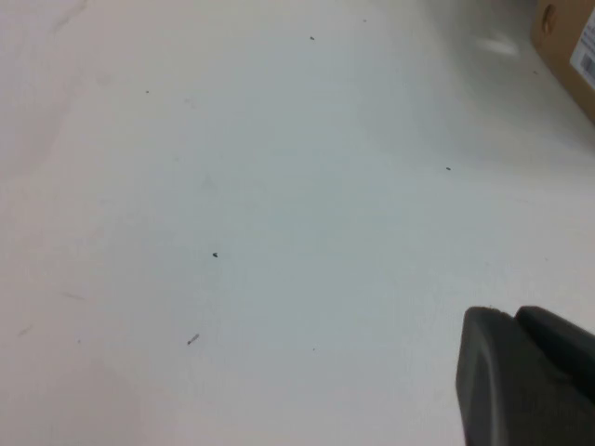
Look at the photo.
How far from the camera would you say point <148, 111> is? In cm, please.
~37.1 cm.

depth from camera for the box at <563, 46>
In cm, please.
~47.3 cm.

What depth would a depth sensor at the camera report for point <591, 300>? In cm, please.
~29.9 cm.

depth of point <16, 276>
In cm, please.
~26.6 cm.

